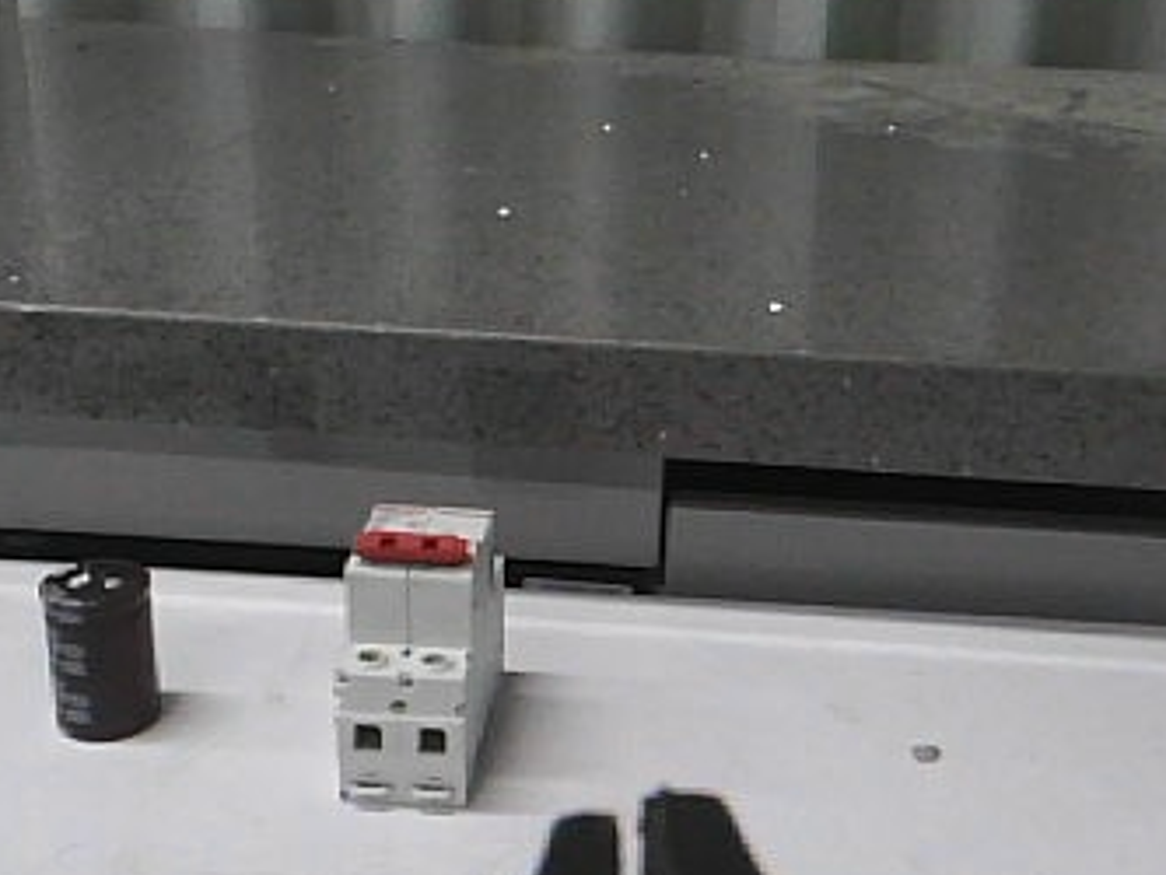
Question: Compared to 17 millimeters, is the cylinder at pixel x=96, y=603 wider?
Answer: yes

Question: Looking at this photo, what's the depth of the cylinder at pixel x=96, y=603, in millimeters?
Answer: It's roughly 486 millimeters from the lens.

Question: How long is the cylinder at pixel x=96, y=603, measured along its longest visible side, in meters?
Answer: Around 0.052 meters, longest side.

